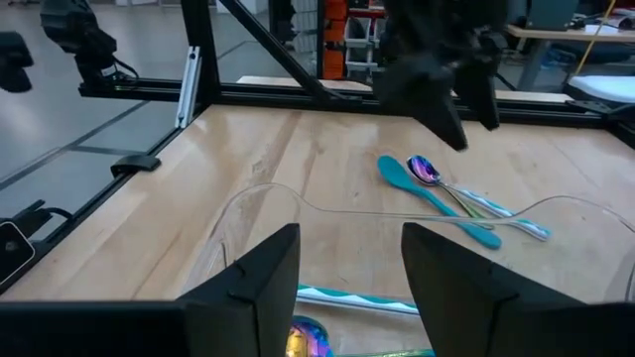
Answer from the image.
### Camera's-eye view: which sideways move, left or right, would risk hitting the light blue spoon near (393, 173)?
Right.

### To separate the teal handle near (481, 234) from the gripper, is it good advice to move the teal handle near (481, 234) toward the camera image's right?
Yes.

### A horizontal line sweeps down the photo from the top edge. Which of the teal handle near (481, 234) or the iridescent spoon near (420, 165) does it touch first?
The iridescent spoon.

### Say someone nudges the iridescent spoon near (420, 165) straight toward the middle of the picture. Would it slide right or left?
Left.

